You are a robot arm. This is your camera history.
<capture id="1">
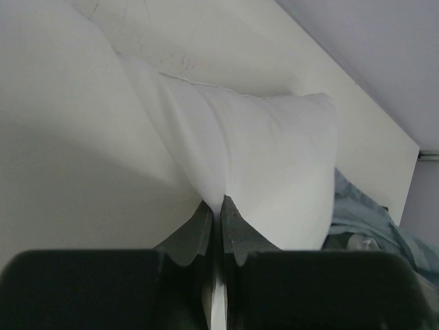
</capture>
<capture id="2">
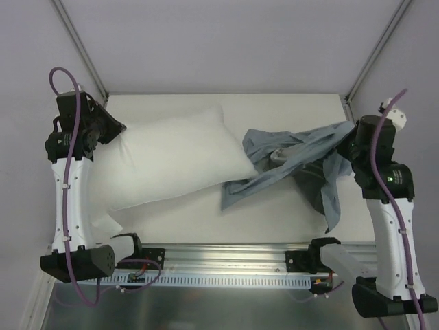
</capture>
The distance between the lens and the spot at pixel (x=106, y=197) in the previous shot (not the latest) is 38.9 centimetres.
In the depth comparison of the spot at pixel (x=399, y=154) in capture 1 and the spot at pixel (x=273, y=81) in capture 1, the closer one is the spot at pixel (x=273, y=81) in capture 1.
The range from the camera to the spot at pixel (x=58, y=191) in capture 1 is 36.9 centimetres.
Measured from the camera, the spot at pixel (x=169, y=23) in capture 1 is 44.0 centimetres away.
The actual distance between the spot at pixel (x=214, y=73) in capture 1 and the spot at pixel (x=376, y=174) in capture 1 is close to 58.6 centimetres.
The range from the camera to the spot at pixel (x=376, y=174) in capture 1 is 77.2 centimetres.
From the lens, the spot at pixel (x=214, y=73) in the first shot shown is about 48.1 centimetres away.
